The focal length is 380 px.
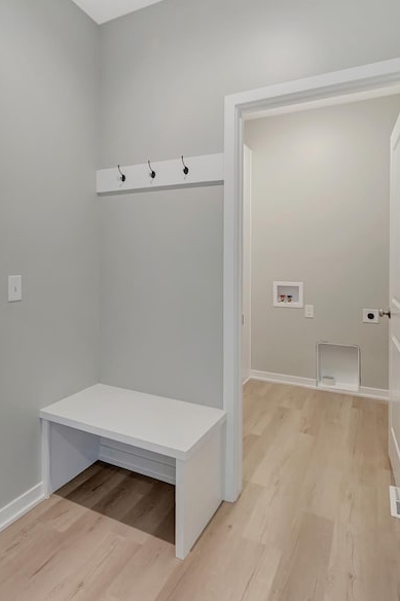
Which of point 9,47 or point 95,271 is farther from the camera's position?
point 95,271

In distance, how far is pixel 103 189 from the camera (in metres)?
2.27

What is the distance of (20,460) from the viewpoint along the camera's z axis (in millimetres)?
1874

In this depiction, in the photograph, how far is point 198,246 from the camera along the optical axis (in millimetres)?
2047

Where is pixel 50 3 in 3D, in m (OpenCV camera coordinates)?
(-0.80, -1.59, 1.87)

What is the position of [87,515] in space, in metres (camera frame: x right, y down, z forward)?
(-0.57, 1.06, 1.93)

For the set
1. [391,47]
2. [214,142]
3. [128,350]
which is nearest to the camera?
[391,47]

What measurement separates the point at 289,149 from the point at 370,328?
1926 mm

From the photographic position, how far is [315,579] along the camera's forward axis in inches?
64.3

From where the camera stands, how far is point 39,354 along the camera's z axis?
6.42 feet

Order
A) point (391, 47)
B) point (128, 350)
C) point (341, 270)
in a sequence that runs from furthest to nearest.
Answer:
point (341, 270) → point (128, 350) → point (391, 47)

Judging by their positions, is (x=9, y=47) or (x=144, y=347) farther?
(x=144, y=347)

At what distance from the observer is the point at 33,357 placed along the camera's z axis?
1.92 meters

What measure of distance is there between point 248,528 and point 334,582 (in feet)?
1.35

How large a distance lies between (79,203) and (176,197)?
1.91 feet

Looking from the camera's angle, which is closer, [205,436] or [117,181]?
[205,436]

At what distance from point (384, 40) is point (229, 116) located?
2.31ft

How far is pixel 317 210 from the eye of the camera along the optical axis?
3840 millimetres

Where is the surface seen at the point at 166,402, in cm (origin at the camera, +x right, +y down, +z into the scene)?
(-20, 56, 214)

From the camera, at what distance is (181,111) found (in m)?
2.03

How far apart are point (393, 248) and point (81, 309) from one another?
6.45 ft

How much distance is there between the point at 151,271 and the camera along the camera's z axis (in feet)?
7.20

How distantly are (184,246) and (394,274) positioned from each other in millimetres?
1314
